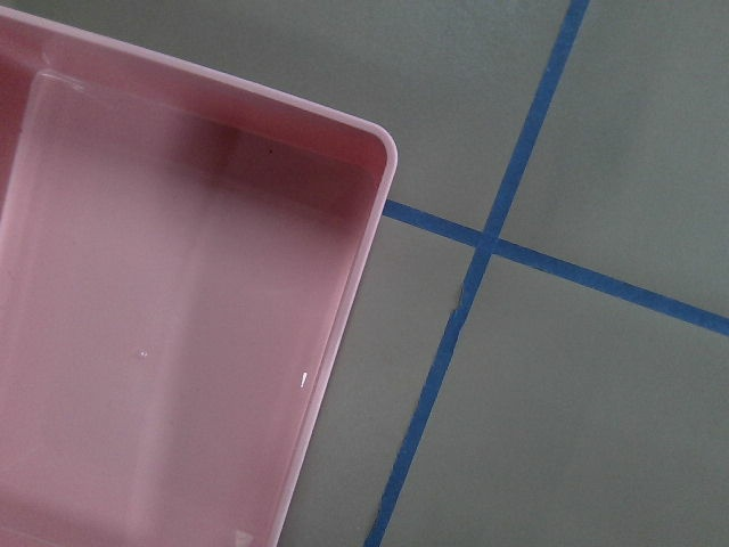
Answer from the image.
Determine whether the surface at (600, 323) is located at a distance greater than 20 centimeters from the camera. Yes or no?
yes
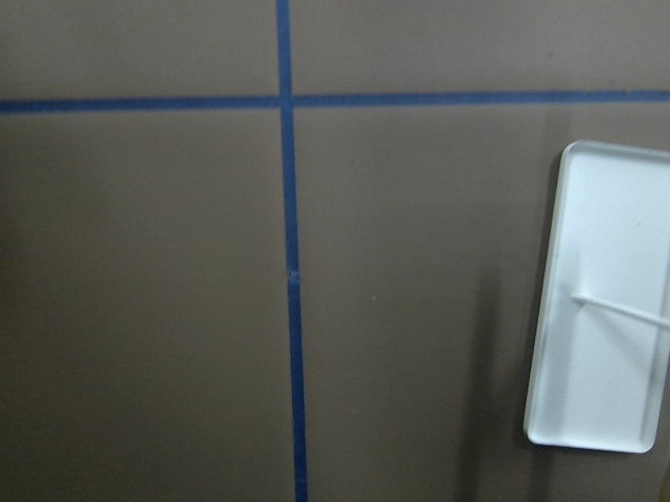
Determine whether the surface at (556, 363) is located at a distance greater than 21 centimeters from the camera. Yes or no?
yes
